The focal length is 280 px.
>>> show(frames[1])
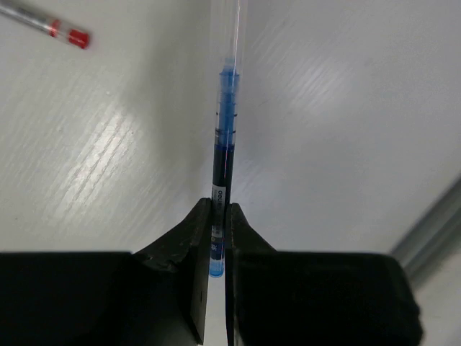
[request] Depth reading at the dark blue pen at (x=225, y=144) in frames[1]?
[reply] Close to 12.7 centimetres.
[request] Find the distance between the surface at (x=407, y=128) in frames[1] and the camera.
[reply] 20.5 centimetres.
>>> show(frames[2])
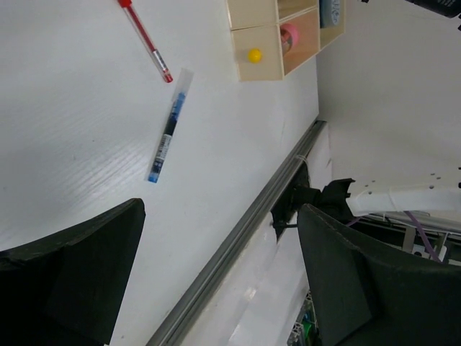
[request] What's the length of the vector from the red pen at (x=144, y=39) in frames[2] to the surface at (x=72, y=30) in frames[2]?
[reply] Looks like 7.3 centimetres.
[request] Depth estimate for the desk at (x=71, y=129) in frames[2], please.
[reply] Looks like 24.3 centimetres.
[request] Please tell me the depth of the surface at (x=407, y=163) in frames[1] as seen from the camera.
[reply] The depth is 21.7 centimetres.
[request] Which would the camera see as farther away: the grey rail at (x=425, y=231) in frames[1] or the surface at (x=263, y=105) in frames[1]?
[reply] The grey rail at (x=425, y=231) in frames[1], I'd say.
